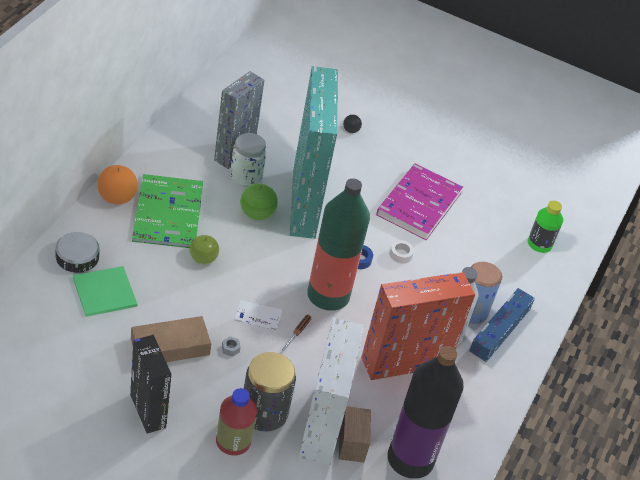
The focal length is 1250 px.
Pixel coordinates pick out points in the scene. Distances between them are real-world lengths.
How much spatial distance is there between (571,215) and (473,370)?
532 mm

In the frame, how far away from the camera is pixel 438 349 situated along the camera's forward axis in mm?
2372

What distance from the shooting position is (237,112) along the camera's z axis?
260.8cm

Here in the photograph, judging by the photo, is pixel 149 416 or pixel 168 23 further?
pixel 168 23

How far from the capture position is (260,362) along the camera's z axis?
2.205 m

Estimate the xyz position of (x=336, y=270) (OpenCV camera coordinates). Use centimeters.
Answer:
(3.2, 5.9, 239.8)

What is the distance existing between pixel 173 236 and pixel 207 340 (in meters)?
0.295

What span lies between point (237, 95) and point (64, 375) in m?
0.691

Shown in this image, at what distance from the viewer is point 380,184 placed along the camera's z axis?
2.757 m

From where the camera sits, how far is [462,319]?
2.322 meters

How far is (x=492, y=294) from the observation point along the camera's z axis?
2453mm

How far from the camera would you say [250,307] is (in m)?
2.459

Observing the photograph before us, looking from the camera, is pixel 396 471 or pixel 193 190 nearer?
pixel 396 471

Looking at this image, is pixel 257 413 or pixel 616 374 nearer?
pixel 257 413

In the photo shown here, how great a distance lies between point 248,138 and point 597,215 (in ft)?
2.632

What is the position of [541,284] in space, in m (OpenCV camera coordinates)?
(0.465, 0.093, 2.618)

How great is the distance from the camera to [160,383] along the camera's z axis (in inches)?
83.78

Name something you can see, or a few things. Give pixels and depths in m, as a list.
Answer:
- box (237, 114): 2.613 m
